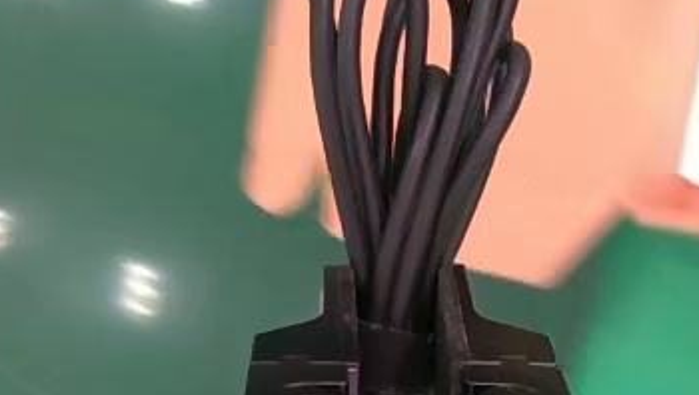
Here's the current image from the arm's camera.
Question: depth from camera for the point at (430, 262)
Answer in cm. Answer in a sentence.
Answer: Seen from the camera, the point at (430, 262) lies at a depth of 15.5cm.

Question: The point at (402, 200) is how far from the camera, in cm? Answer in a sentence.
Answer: Seen from the camera, the point at (402, 200) lies at a depth of 15.3cm.

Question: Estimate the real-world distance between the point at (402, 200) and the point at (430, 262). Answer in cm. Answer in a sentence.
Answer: The distance separating the point at (402, 200) and the point at (430, 262) is roughly 1.2cm.

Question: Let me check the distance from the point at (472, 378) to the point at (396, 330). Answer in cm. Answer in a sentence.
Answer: The point at (472, 378) and the point at (396, 330) sit about 2.7cm from each other.

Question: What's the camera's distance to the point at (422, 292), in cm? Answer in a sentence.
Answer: In this image, the depth of the point at (422, 292) is roughly 15.4cm.

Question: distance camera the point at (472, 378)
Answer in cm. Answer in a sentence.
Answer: Seen from the camera, the point at (472, 378) lies at a depth of 12.8cm.

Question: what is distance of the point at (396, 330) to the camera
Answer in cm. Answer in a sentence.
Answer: The point at (396, 330) sits 15.2cm from the camera.

